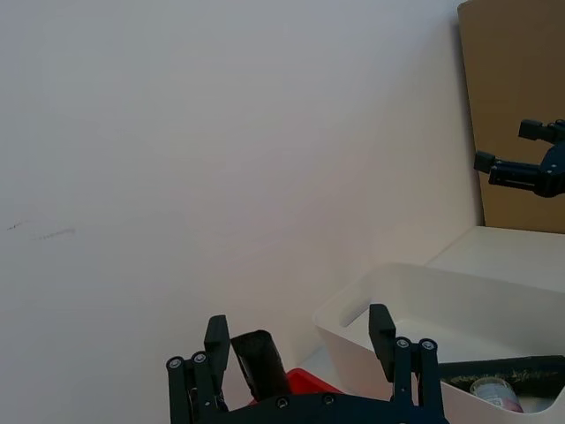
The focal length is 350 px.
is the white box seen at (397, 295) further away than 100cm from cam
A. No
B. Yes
A.
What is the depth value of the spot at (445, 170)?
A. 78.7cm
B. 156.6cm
A.
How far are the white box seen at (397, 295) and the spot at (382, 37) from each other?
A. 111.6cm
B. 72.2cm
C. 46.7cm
C.
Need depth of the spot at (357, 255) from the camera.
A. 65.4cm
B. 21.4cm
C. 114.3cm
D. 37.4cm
A.
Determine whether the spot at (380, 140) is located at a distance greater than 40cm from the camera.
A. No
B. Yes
B.
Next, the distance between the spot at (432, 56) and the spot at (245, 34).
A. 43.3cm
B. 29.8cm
A.
